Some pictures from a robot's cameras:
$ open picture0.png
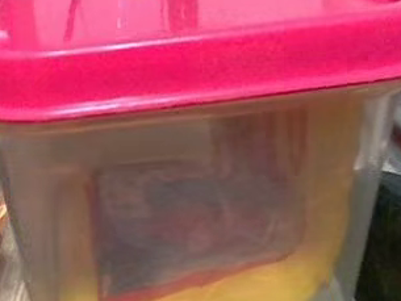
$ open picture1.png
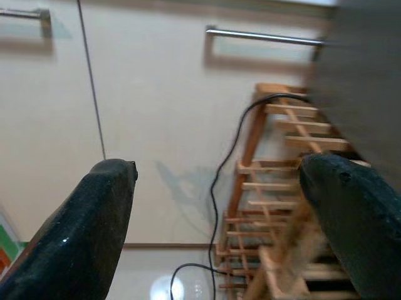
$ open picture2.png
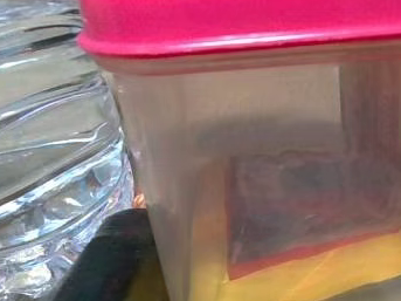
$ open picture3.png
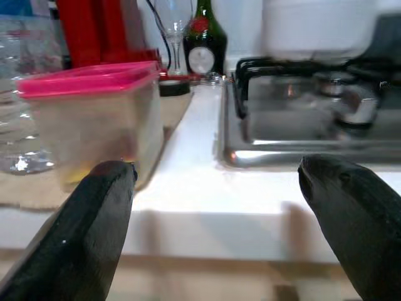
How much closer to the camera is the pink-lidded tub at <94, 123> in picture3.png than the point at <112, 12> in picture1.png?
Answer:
23 centimeters
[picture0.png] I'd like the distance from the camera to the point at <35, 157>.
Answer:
6 centimeters
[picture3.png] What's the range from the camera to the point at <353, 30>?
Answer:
41 centimeters
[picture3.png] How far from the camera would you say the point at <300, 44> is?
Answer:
44 centimeters
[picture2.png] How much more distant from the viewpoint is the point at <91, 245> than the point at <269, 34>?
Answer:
3 centimeters
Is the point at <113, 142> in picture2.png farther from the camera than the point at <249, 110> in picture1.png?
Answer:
no
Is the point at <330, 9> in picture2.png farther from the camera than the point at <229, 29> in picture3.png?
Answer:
no
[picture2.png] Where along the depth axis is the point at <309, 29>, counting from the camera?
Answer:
6 centimeters
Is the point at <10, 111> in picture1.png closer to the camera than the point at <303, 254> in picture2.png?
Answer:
no
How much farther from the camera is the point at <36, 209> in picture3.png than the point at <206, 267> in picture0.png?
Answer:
8 centimeters
